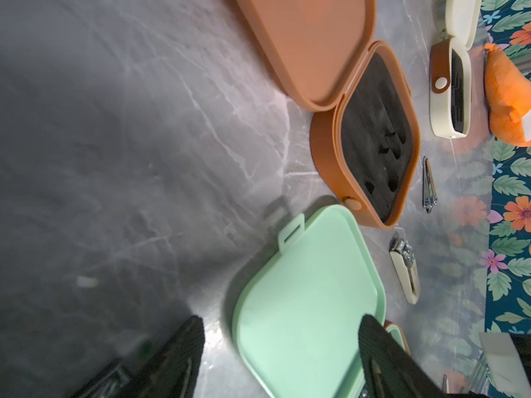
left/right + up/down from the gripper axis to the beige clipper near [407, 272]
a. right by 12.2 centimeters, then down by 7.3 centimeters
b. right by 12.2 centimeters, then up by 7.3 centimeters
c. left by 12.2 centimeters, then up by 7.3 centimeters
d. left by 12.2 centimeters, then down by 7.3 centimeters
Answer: a. right by 12.2 centimeters, then down by 7.3 centimeters
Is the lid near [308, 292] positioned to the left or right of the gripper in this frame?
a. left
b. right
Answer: b. right
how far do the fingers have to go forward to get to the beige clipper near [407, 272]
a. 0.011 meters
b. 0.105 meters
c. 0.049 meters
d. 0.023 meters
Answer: b. 0.105 meters
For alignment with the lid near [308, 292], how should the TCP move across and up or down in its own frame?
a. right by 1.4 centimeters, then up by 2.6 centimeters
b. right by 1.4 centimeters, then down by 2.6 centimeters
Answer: b. right by 1.4 centimeters, then down by 2.6 centimeters
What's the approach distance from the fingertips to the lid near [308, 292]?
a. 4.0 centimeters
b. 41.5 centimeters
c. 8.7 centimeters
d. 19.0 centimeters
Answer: a. 4.0 centimeters
